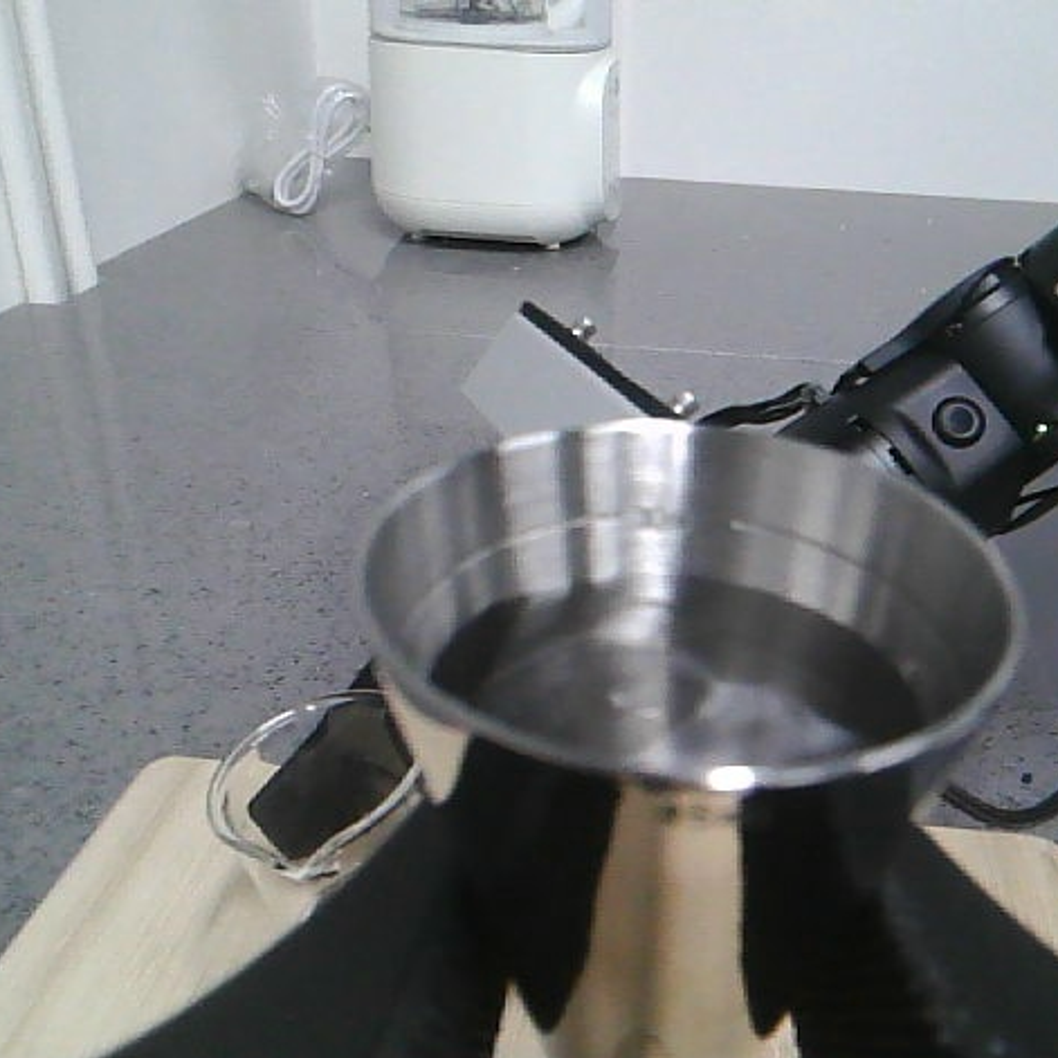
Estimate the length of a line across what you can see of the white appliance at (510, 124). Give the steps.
Real span ~ 19.4 cm
Endpoints: (369, 124), (618, 124)
Span in the image = 618 - 369 = 249 px
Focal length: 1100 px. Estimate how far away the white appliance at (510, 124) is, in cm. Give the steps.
Depth = focal length * real span / span in the image = 1100 * 19.4 / 249 = 85.7 cm
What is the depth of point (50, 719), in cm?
36.6
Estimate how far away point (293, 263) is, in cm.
83.2
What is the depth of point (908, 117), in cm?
116.0
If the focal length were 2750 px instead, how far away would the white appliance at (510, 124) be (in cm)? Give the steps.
Depth = focal length * real span / span in the image = 2750 * 19.4 / 249 = 214.3 cm
